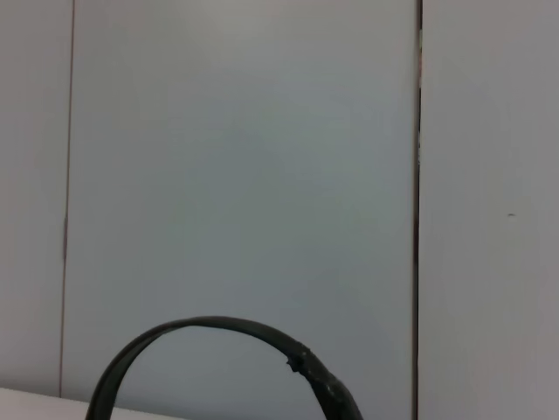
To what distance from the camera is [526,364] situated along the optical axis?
0.411 m

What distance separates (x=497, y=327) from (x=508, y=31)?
234 millimetres

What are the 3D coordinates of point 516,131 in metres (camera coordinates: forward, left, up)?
(0.419, -0.181, 0.062)

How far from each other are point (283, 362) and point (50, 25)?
0.472 m

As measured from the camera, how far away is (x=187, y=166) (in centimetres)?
55.8

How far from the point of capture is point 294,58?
1.676 ft

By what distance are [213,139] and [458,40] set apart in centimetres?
25.0

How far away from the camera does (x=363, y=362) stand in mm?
471

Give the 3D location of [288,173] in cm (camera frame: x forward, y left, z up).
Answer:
(51.1, -0.3, 3.6)

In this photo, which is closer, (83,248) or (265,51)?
(265,51)

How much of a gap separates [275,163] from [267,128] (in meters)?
0.036

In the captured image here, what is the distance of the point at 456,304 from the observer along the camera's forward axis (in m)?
0.435

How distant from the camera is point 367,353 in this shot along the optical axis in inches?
18.53

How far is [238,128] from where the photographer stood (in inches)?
21.05

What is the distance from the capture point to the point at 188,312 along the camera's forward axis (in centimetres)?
55.0

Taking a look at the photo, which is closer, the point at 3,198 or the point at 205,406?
the point at 205,406

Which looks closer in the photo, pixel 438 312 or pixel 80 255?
pixel 438 312
